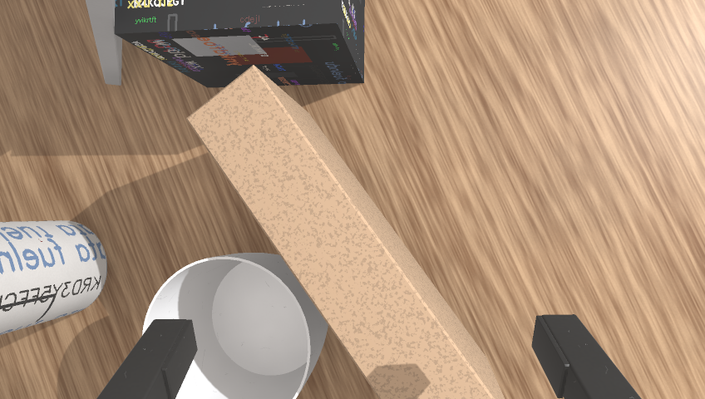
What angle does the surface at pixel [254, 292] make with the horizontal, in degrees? 0 degrees
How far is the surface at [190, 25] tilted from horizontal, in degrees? 1 degree
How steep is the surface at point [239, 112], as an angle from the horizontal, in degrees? 0 degrees
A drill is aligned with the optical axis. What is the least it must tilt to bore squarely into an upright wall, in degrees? 82 degrees
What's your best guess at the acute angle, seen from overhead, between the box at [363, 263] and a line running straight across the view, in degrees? 54 degrees
